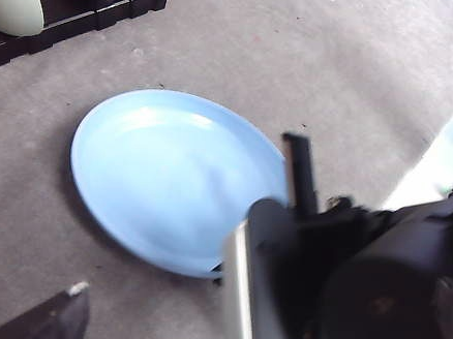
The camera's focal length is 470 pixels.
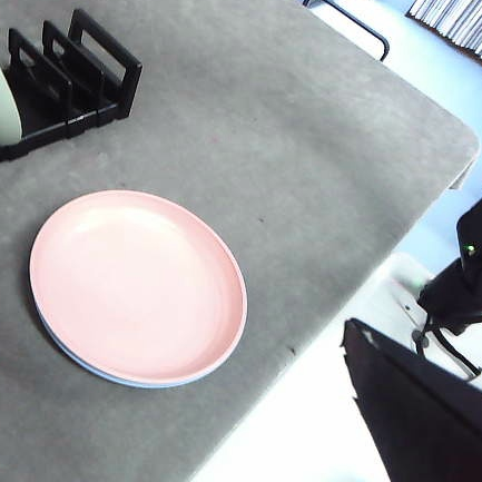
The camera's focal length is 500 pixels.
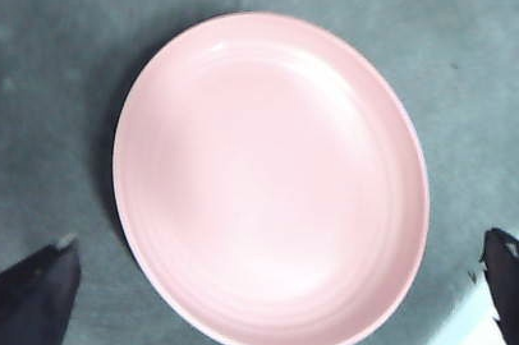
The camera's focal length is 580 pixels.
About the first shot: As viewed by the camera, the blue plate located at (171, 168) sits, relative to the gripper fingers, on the left.
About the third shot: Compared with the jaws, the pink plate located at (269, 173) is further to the left in the image.
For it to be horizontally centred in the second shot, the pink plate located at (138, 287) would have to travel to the right.
